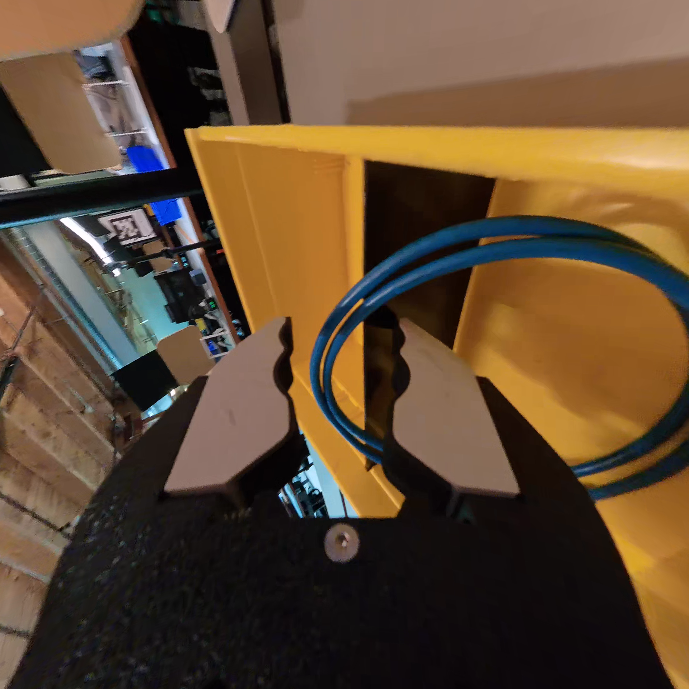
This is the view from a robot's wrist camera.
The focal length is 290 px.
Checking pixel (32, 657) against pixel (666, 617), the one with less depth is pixel (32, 657).
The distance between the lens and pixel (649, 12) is eight centimetres.
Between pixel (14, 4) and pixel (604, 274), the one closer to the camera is pixel (604, 274).
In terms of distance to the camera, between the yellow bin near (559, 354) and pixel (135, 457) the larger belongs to the yellow bin near (559, 354).
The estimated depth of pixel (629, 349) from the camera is twelve centimetres.
